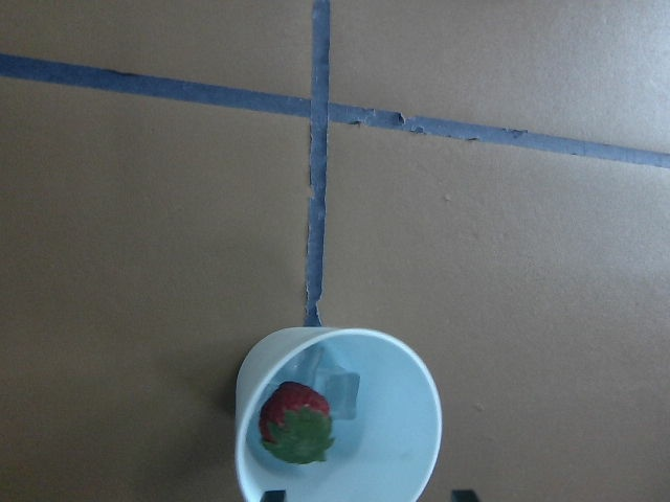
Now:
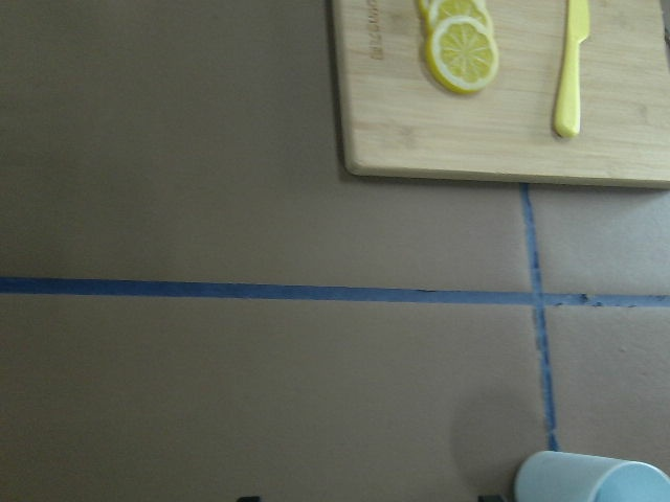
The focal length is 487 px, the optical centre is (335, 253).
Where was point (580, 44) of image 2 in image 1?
out of view
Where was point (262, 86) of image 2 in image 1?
out of view
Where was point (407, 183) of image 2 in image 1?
out of view
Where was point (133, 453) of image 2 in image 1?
out of view
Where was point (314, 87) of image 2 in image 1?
out of view
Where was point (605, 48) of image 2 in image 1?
out of view
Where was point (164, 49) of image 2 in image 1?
out of view
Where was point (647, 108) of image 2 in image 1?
out of view
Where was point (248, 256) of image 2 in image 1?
out of view
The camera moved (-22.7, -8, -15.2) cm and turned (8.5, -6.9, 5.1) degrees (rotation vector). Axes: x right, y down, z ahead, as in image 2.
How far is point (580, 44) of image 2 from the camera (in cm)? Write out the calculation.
Match in image 1: out of view, so can't triangulate
Estimated depth ≈ 44.6 cm
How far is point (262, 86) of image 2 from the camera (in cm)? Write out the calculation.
Match in image 1: out of view, so can't triangulate
Estimated depth ≈ 38.7 cm
